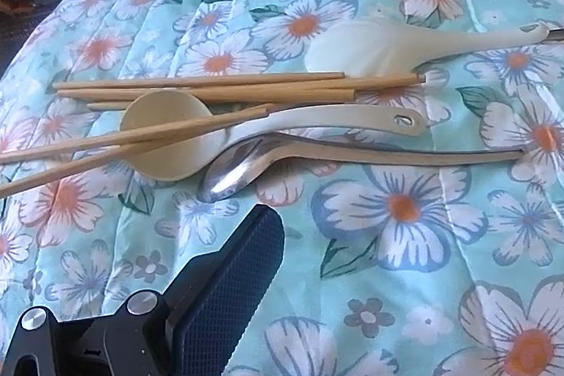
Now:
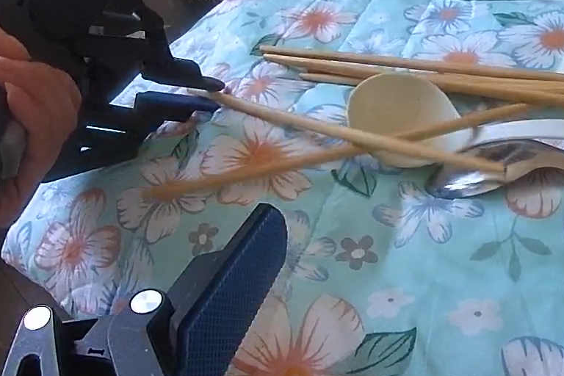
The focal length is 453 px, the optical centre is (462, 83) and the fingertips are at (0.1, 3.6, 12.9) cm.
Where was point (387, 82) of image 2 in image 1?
[152, 101]
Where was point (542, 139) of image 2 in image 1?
[284, 130]
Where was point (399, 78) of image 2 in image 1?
[163, 94]
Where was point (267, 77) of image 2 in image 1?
[60, 116]
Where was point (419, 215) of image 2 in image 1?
[190, 222]
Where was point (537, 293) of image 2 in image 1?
[292, 275]
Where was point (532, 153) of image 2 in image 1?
[270, 146]
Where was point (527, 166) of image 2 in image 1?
[267, 159]
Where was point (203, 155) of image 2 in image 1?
[18, 204]
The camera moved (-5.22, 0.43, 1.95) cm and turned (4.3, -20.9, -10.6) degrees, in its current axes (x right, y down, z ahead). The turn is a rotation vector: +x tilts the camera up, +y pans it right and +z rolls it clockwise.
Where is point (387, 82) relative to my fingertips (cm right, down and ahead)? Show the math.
Match in image 1: (152, 101)
Lens distortion: too large to triangulate
Depth by eye ≈ 25.1 cm
Right of the camera = (x - centre x) · depth / focal length = (387 - 462) · 25.1 / 453 = -4.2 cm
Down from the camera = (y - centre y) · depth / focal length = (82 - 83) · 25.1 / 453 = -0.1 cm
From the fingertips = (right, down, depth) - fingertips = (-4.2, -0.1, 25.1) - (0.1, 3.6, 12.9) = (-4.3, -3.7, 12.2) cm
Between the fingers? no
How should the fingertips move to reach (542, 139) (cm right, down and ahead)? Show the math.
Match in image 1: (284, 130)
Lens distortion: too large to triangulate
Depth by eye ≈ 21.3 cm
Right of the camera = (x - centre x) · depth / focal length = (542 - 462) · 21.3 / 453 = 3.8 cm
Down from the camera = (y - centre y) · depth / focal length = (139 - 83) · 21.3 / 453 = 2.6 cm
From the fingertips = (right, down, depth) - fingertips = (3.8, 2.6, 21.3) - (0.1, 3.6, 12.9) = (3.7, -1.0, 8.4) cm
Between the fingers? no
